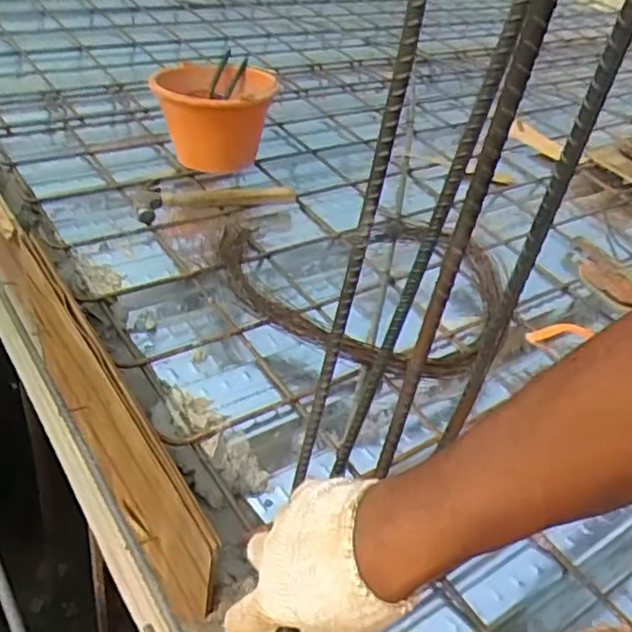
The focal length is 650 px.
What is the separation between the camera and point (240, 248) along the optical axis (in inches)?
44.71

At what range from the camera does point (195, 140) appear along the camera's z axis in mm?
1360

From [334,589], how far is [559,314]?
95.2cm

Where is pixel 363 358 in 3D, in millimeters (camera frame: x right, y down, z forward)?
(67, 60, 926)

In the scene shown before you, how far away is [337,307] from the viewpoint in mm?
1074

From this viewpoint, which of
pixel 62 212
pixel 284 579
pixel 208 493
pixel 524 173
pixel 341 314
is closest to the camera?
pixel 284 579

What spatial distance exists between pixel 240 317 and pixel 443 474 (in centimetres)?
74.8

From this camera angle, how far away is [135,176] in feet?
4.30

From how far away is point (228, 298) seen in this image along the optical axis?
3.492 ft

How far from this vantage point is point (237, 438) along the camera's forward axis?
32.95 inches

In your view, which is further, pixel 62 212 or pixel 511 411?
pixel 62 212

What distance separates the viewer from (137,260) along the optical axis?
1111mm

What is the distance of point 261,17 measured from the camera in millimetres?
2669

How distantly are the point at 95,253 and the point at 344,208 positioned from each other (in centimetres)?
50.4

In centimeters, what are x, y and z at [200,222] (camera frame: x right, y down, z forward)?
(-21.9, -17.8, 123.0)

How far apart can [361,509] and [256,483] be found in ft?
1.59

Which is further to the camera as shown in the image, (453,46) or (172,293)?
(453,46)

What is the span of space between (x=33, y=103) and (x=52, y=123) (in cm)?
16.5

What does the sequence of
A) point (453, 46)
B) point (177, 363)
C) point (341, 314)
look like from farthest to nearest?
point (453, 46) > point (341, 314) > point (177, 363)

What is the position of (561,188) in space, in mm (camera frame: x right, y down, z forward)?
(136, -70, 358)

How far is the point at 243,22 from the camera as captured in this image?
258.1 cm

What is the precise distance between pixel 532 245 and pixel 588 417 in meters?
0.12
